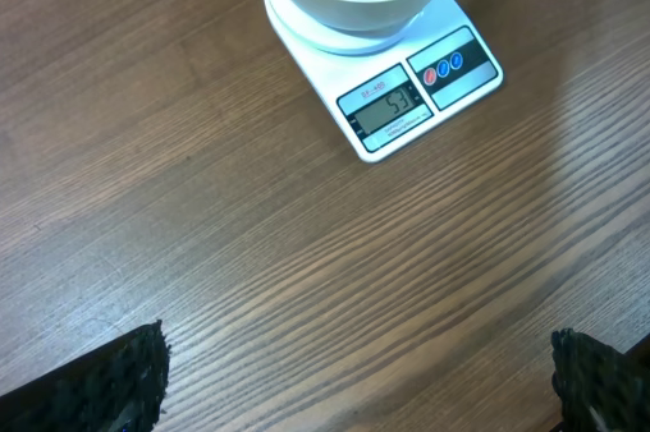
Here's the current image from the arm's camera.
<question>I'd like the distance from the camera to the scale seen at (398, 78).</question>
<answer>0.354 m</answer>
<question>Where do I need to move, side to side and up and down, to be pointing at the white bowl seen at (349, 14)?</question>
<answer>0.014 m left, 0.063 m up</answer>
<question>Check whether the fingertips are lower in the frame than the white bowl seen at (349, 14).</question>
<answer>yes</answer>
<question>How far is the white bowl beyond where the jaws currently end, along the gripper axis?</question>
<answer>0.252 m</answer>
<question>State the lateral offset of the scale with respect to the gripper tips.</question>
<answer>0.024 m right</answer>
